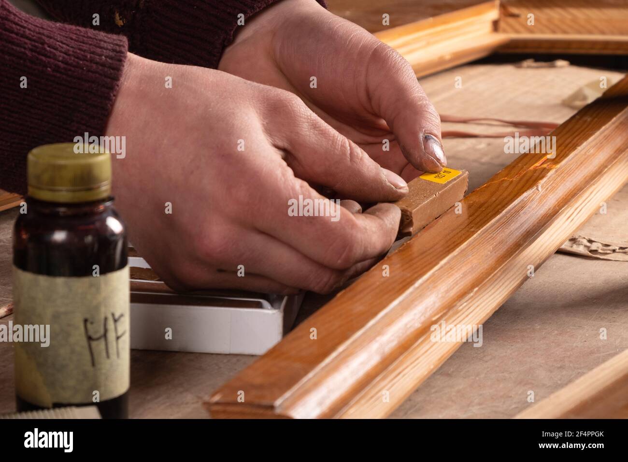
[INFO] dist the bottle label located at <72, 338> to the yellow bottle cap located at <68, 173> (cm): 5
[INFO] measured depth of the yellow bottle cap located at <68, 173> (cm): 36
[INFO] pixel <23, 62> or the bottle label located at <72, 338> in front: bottle label located at <72, 338>
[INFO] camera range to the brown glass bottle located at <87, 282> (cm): 36
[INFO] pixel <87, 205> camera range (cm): 36
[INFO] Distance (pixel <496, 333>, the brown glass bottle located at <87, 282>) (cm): 19
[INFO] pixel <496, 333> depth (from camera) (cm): 48
